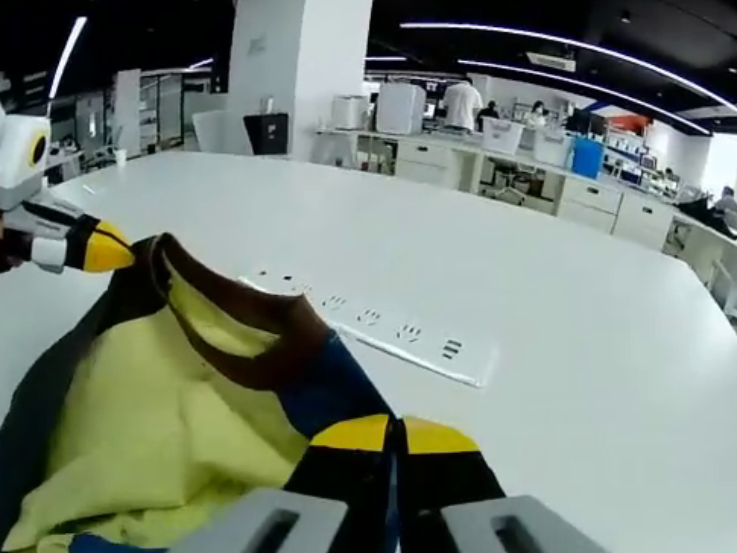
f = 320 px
(1) I'd like the distance from the camera to the point at (321, 60). [inches] Digits only.
Solution: 93.7
(2) Let me check the distance from the garment at (148, 417) to the power strip at (376, 330). [inches] Digits only.
Solution: 8.3
(3) The point at (143, 166) and the point at (483, 438): distance? [inches] Digits only.
Solution: 59.7
(4) How far is the point at (143, 166) from me, looking through this camera? [inches] Digits only.
Solution: 42.8
(5) What depth would a depth sensor at the camera report for the garment at (148, 417)? [inches] Digits only.
Solution: 6.7
(6) Give me the depth of the power strip at (376, 330). [inches] Digits only.
Solution: 11.6
